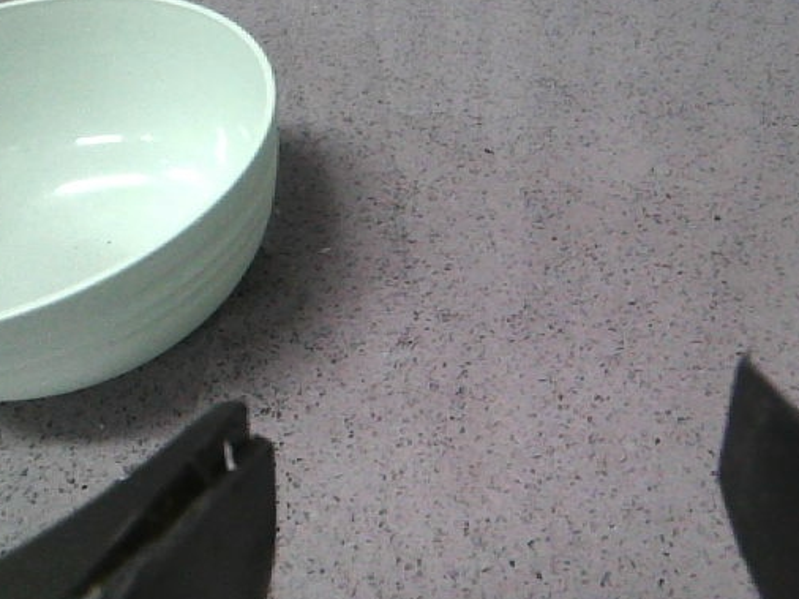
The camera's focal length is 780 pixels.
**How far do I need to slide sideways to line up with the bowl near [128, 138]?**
Relative to the jaws, the side-to-side position of the bowl is 17.9 centimetres left.

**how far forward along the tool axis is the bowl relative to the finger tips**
The approach-axis offset between the TCP and the bowl is 28.4 centimetres.

